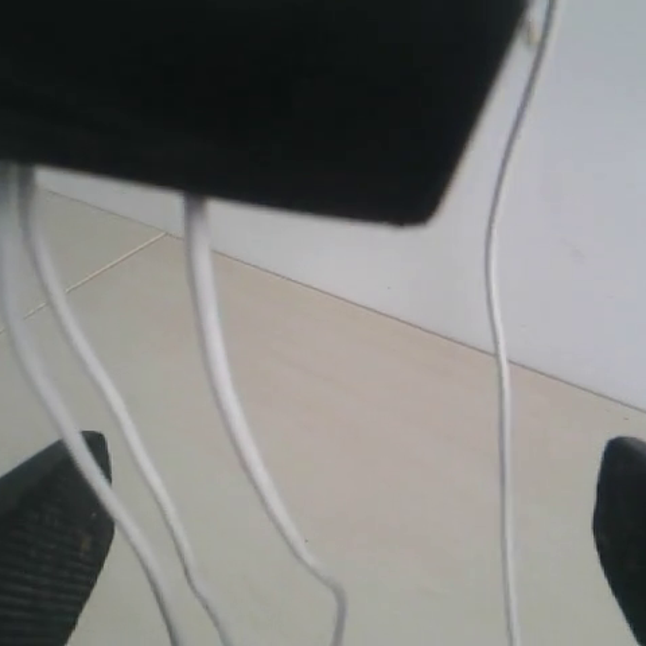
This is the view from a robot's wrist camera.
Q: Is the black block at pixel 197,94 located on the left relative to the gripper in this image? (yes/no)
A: yes
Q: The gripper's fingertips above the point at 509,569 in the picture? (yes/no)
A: yes
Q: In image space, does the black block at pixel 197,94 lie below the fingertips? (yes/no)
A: no
